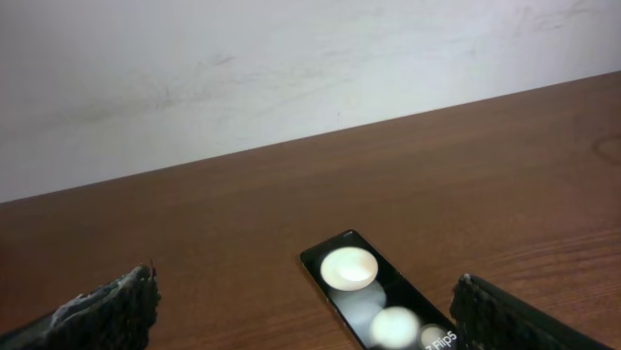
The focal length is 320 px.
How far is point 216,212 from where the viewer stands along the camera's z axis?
1.499ft

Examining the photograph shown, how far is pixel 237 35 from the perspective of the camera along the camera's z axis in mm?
526

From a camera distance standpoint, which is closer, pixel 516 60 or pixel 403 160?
pixel 403 160

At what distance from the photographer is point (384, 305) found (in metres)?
0.277

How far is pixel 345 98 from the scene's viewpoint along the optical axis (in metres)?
0.602

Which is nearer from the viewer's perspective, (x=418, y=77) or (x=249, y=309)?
(x=249, y=309)

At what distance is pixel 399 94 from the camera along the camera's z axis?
0.614 m

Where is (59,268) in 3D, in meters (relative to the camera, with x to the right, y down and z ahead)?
(-0.317, 0.118, 0.402)

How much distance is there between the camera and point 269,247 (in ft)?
1.223

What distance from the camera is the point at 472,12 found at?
560 mm

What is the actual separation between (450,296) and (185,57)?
0.514m

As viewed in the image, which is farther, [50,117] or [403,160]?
[50,117]

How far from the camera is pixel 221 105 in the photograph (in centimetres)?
57.7

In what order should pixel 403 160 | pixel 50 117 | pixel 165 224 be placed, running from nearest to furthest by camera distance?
pixel 165 224 < pixel 403 160 < pixel 50 117

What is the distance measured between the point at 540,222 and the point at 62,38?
2.293 feet

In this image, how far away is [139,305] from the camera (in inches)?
3.59

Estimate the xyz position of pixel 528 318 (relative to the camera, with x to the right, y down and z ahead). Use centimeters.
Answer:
(4.9, 3.2, 7.0)

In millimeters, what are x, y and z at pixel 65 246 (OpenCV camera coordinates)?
(-342, 100, 444)

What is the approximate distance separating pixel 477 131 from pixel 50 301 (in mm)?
636

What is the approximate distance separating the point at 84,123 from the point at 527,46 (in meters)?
0.824

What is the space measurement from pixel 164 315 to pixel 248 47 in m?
0.420

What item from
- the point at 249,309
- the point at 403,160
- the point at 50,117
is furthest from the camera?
the point at 50,117

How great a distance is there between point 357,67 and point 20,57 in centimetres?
54.5
